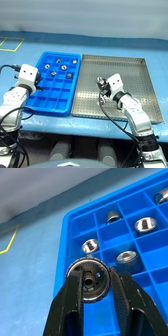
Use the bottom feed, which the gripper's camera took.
As the crow flies, the ringed roller at pixel column 88, row 280 to the spot at pixel column 118, row 221 is 170 mm.
The spot at pixel column 45, row 211 sits 534 mm from the camera.
The distance from the camera to the ringed roller at pixel column 88, row 280 is 101 mm.
Relative to the camera, the spot at pixel column 48, row 222 sits at a depth of 457 mm.
Behind the spot at pixel column 116, row 270, at a greater camera distance, sits the spot at pixel column 21, row 266, by 269 mm.
Going straight from the spot at pixel column 21, row 266 to the spot at pixel column 48, row 222 covers 172 mm.
